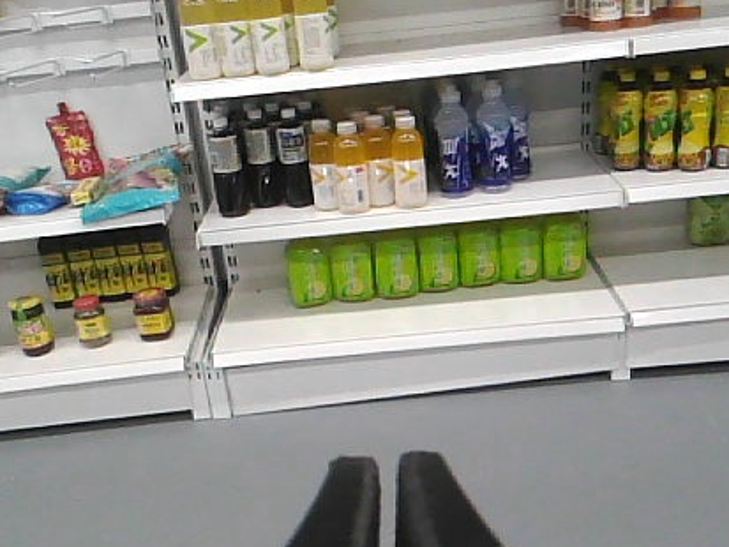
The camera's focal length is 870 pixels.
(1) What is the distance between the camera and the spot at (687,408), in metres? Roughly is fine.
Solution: 1.8 metres.
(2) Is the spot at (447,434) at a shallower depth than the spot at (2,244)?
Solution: Yes.
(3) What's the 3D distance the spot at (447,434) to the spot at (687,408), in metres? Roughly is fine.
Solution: 0.5 metres.
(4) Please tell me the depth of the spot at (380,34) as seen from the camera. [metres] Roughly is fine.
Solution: 2.0 metres.
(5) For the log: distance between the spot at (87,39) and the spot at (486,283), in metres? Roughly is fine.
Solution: 1.0 metres.
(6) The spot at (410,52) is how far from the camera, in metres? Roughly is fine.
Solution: 1.8 metres.
